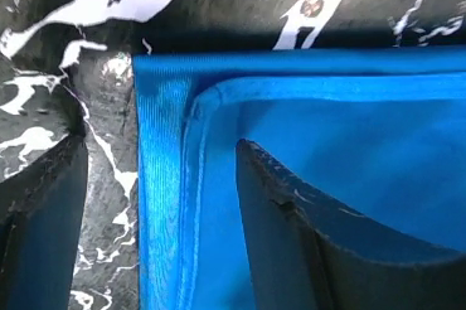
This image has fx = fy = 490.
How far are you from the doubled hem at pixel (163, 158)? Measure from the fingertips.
~0.2 in.
